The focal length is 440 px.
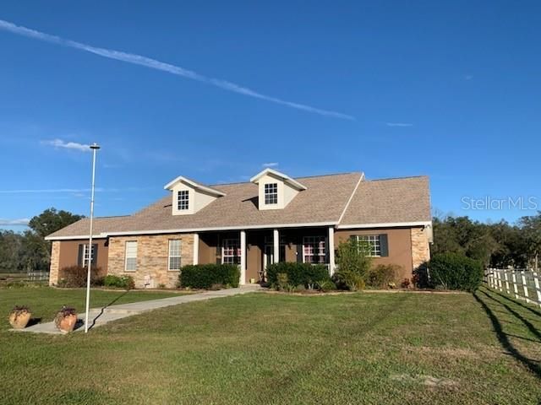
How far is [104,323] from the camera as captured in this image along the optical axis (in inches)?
425

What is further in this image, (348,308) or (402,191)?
(402,191)

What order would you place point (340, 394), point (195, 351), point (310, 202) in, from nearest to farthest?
point (340, 394), point (195, 351), point (310, 202)

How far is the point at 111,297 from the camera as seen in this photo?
17.7m

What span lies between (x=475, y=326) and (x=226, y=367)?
5.96 metres

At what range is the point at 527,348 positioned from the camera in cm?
746

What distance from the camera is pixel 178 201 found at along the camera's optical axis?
83.6 ft

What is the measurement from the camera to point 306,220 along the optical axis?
66.8 ft

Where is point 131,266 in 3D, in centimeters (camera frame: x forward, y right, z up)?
(2441, -769, -353)

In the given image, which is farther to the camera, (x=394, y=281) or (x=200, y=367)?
(x=394, y=281)

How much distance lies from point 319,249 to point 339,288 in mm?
3028

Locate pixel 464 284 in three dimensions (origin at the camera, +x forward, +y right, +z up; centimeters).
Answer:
(1802, 792, -336)

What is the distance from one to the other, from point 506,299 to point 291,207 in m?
10.7

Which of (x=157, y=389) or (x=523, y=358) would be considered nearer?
(x=157, y=389)

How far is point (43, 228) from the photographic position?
6575 cm

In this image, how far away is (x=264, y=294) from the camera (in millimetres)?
17125

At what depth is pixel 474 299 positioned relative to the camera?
15000mm

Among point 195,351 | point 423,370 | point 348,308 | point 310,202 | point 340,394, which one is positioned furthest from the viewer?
point 310,202

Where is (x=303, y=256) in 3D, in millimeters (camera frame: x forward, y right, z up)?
(21766, 1605, -2688)

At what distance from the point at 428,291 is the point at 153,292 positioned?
12089 mm

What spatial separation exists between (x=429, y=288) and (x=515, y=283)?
142 inches

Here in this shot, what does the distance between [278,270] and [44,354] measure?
12.5 metres

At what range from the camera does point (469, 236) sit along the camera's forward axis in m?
47.7
